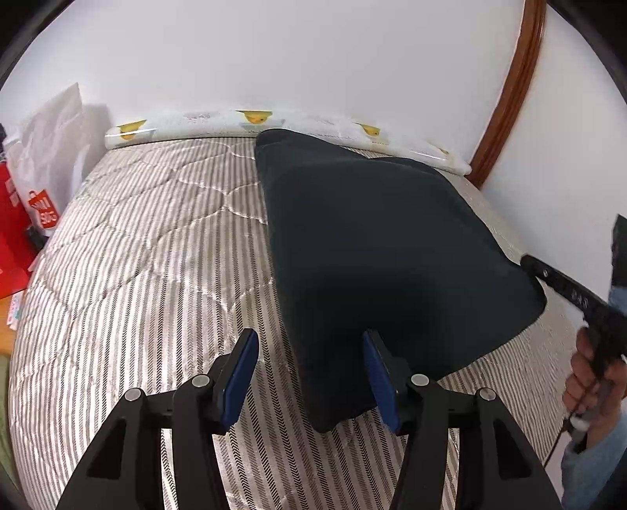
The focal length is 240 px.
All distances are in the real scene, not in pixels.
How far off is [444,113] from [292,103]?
404mm

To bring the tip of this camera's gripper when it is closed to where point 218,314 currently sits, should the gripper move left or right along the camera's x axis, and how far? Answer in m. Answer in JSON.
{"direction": "left", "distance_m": 0.069}

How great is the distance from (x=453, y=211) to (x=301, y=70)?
15.11 inches

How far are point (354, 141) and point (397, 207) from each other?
311mm

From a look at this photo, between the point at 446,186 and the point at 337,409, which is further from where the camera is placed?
the point at 446,186

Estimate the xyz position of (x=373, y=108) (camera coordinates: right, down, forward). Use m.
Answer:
(0.141, -0.363, 0.432)

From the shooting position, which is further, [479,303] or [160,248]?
[160,248]

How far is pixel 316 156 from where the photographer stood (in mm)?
245

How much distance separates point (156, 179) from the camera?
0.839 ft

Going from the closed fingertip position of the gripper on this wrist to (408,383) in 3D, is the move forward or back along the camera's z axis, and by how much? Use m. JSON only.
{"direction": "back", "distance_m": 0.059}

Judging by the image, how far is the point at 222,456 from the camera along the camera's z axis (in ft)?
0.343

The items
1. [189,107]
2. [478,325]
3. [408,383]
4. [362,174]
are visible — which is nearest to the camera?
[408,383]

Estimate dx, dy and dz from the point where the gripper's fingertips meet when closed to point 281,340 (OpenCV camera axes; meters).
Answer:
(-0.020, 0.015, 0.036)

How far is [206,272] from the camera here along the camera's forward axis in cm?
18.8

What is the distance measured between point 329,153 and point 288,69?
0.255m

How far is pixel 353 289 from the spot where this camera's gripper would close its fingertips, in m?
0.035

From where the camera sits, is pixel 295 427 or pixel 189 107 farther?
pixel 189 107

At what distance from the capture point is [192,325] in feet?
0.515

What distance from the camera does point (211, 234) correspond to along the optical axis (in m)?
0.215

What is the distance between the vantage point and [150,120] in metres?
0.300

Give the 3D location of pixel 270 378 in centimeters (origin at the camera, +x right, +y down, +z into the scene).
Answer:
(-2.7, 7.2, 14.7)

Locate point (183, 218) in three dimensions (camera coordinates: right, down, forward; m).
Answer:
(-0.133, -0.055, 0.221)

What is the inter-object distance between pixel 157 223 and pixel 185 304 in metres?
0.107

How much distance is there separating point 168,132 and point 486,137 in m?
0.849

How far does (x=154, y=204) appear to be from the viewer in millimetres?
225

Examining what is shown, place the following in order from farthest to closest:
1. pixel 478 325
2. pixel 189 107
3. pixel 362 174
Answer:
pixel 189 107, pixel 362 174, pixel 478 325

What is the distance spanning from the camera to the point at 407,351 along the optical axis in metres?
0.123
